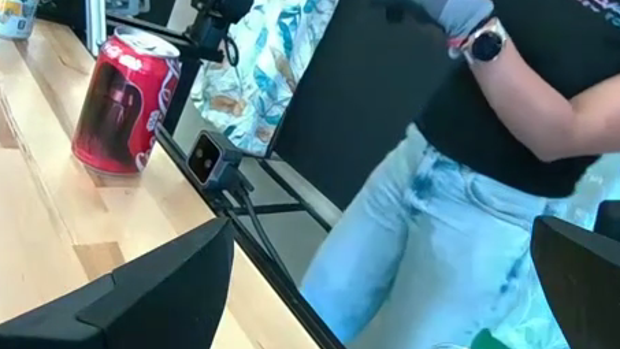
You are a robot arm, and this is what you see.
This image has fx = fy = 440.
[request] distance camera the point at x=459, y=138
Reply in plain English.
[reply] In this image, the depth of the point at x=459, y=138 is roughly 681 mm.
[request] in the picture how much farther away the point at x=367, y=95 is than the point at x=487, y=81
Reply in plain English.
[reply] Seen from the camera, the point at x=367, y=95 lies further off than the point at x=487, y=81 by about 1608 mm.
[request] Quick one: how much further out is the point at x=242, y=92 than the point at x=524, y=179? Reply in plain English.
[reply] Along the optical axis, the point at x=242, y=92 is offset behind the point at x=524, y=179 by 1775 mm.
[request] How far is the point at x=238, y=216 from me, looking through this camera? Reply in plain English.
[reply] Measured from the camera, the point at x=238, y=216 is 442 mm away.
